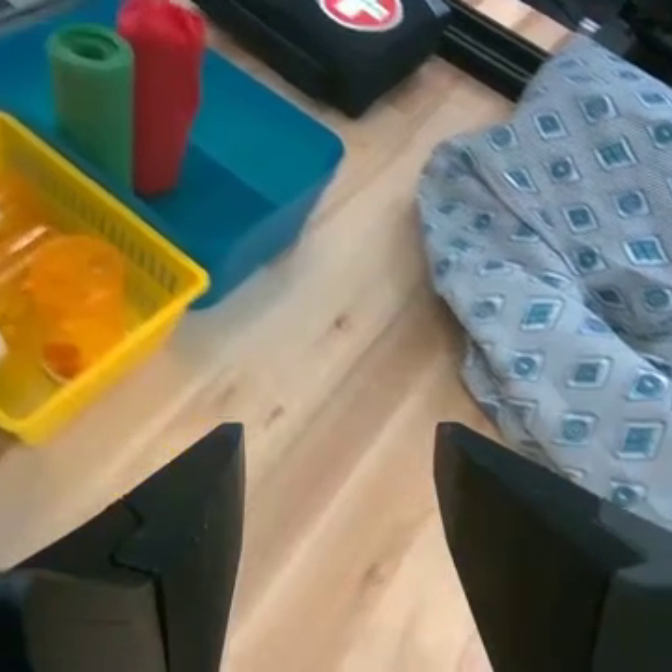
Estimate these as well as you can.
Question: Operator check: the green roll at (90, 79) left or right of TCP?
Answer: Left

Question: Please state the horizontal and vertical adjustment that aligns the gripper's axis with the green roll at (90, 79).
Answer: Left: 11 centimetres; up: 8 centimetres

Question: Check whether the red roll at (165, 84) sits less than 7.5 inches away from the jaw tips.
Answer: No

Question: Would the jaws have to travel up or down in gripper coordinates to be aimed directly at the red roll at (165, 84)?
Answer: Up

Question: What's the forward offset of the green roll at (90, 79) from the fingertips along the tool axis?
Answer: 21 centimetres

